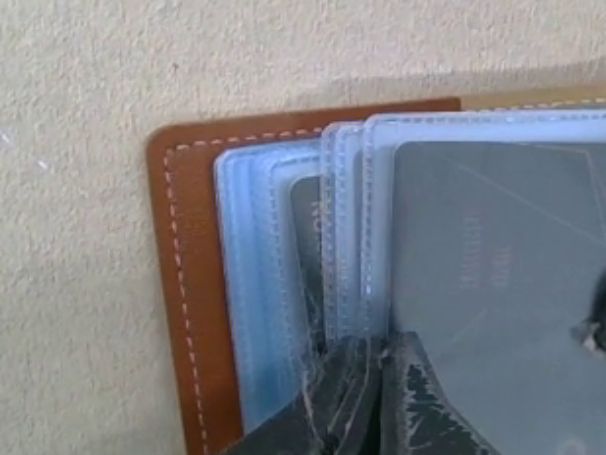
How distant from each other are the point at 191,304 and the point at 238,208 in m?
0.019

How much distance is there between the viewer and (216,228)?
15.4 cm

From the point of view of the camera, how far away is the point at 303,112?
0.153m

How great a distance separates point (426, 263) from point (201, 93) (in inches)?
1.97

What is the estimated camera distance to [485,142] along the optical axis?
0.150m

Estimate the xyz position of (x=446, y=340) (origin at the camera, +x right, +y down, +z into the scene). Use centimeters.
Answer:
(2.7, 2.1, 15.6)

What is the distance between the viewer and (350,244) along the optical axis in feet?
0.503

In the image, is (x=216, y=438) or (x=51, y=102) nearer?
(x=51, y=102)

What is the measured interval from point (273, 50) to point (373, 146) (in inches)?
0.95

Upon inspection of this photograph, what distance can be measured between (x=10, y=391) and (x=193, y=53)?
0.066 metres

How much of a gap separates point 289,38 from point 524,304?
0.065 metres

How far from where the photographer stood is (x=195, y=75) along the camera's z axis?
147 millimetres

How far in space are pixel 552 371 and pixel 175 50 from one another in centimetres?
9.1

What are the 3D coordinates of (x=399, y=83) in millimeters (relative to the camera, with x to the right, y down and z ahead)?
(18, -27, 156)

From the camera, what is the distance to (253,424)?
0.533 feet

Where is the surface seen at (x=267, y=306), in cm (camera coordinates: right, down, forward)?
(-0.6, 1.4, 15.7)

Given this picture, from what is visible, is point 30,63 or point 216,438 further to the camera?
point 216,438

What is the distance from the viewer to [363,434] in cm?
9.6

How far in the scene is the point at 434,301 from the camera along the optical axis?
0.507ft

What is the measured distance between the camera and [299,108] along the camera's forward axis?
0.501 ft
